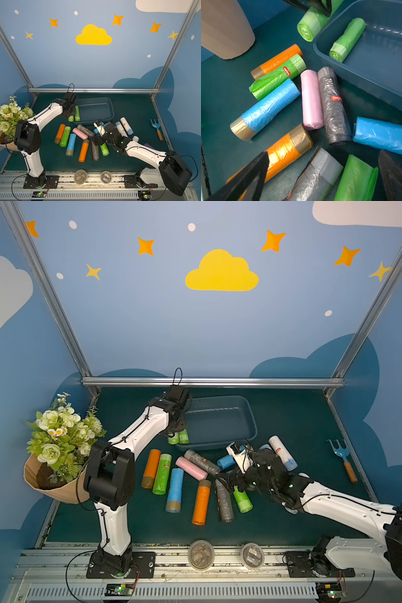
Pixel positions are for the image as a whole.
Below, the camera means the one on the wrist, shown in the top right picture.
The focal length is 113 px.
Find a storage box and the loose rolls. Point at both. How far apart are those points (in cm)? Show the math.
Storage box: at (393, 102), depth: about 21.0 cm
Loose rolls: at (270, 106), depth: about 24.8 cm
Gap in the image plane: about 24.7 cm
Depth gap = 24.8 - 21.0 = 3.8 cm
Total distance = sqrt(gap in the image plane^2 + depth gap^2) = sqrt(24.7^2 + 3.8^2) = 25.0 cm
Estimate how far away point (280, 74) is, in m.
0.288
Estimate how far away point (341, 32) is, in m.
0.331
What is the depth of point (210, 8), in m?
0.303
